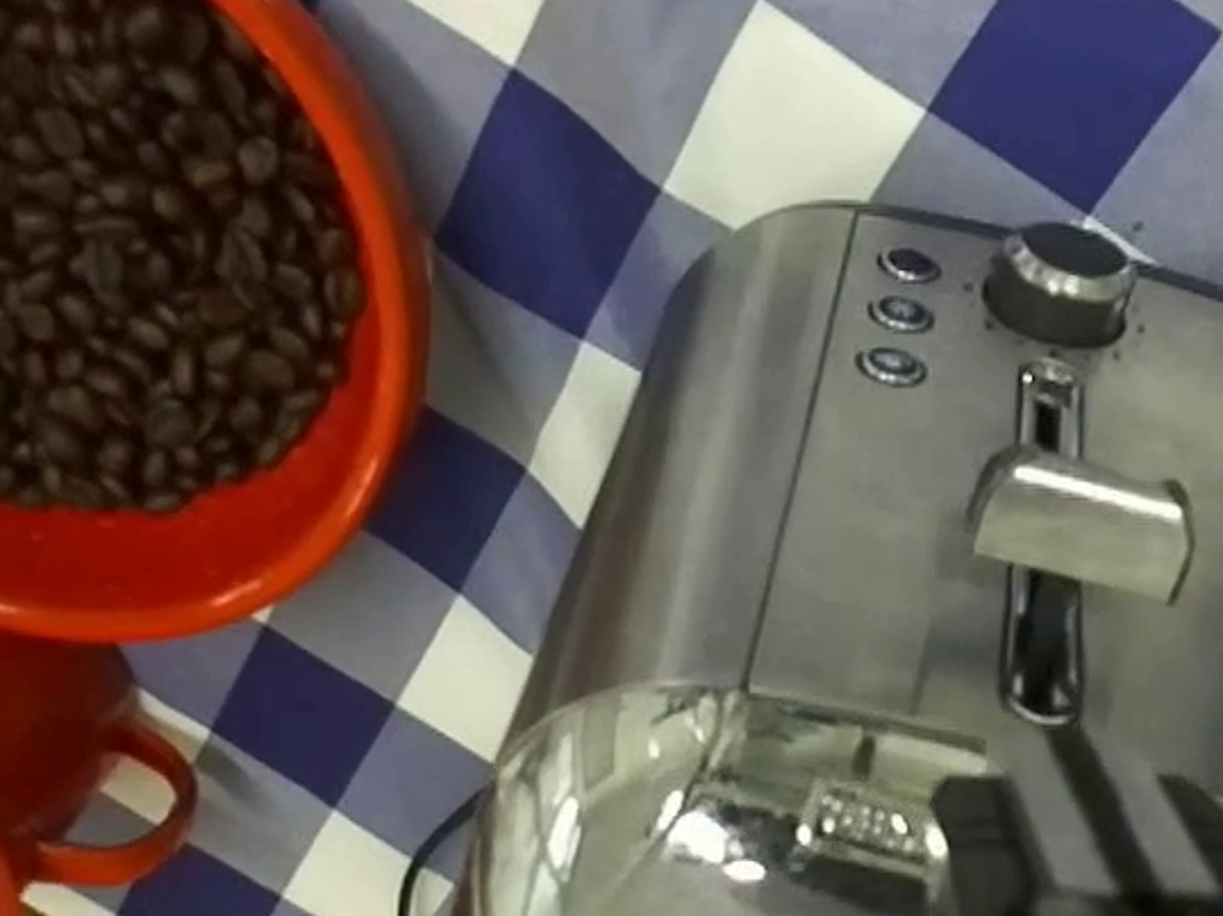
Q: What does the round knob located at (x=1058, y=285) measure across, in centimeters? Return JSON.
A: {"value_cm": 2.5}
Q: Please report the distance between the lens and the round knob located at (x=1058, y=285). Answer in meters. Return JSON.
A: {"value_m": 0.302}
